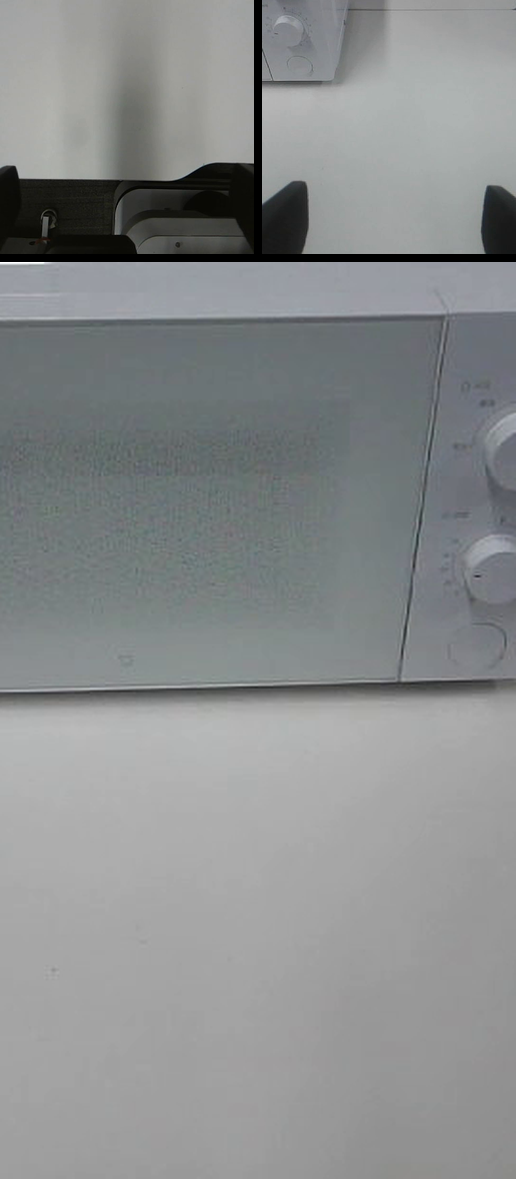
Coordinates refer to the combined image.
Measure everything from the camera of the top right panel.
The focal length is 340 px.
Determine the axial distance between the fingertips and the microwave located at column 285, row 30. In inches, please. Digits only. 13.7
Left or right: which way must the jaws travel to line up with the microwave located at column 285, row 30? left
